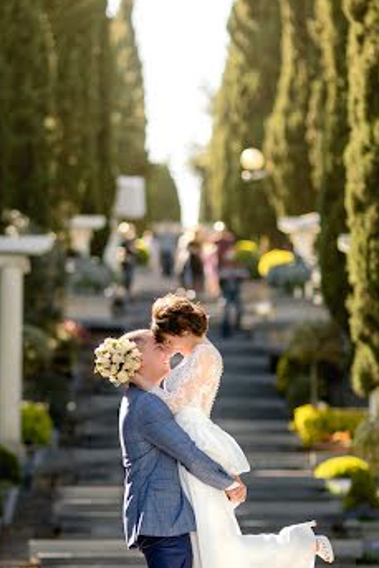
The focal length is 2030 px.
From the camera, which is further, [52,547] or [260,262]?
[260,262]

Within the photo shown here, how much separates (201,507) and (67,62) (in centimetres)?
2580

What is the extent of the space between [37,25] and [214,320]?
296 inches

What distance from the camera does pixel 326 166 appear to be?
2610 cm

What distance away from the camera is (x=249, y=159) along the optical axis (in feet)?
133

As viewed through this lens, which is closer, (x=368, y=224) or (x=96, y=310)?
(x=368, y=224)

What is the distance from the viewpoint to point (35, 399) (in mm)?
26247

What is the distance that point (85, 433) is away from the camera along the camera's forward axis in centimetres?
2489

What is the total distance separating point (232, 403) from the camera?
26629 millimetres

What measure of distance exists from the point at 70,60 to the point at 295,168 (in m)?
5.03

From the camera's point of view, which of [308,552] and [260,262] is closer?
[308,552]

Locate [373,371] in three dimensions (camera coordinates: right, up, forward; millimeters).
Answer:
(1865, -891, 20638)

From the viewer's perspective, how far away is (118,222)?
191ft

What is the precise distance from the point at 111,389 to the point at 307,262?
6.84 metres

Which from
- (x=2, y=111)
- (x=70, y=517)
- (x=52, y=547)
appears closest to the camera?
(x=52, y=547)

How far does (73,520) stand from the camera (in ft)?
62.6

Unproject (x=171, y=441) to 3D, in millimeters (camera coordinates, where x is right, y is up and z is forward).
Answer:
(-84, -729, 9401)

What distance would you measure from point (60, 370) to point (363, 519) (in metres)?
9.19

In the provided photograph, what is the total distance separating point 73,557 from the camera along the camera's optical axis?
15.4 m

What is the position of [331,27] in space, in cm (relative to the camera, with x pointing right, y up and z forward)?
(177, 319, 2546)

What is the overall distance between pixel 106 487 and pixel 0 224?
5.85 meters

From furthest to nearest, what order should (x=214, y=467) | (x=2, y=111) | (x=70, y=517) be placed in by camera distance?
(x=2, y=111), (x=70, y=517), (x=214, y=467)

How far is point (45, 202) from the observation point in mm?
28344
